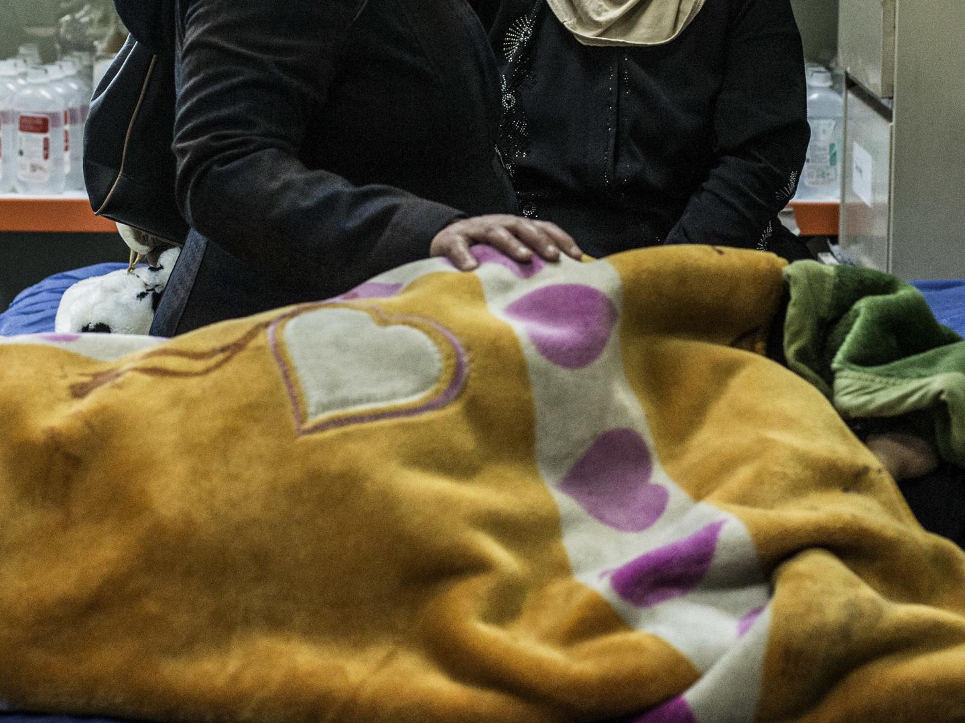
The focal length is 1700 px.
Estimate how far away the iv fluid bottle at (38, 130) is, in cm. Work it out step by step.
Opposite edges: (38, 66), (42, 194)
Physical size ≈ 25.6 cm
Size in the image = √((42 − 38)² + (194 − 66)²) = 128 px
Distance from the camera = focal length × physical size / size in the image = 1700 × 25.6 / 128 = 340.0 cm
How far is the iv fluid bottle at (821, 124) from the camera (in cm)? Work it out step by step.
Opposite edges: (824, 66), (814, 201)
Physical size ≈ 27.8 cm
Size in the image = √((824 − 814)² + (201 − 66)²) = 135 px
Distance from the camera = focal length × physical size / size in the image = 1700 × 27.8 / 135 = 350.1 cm
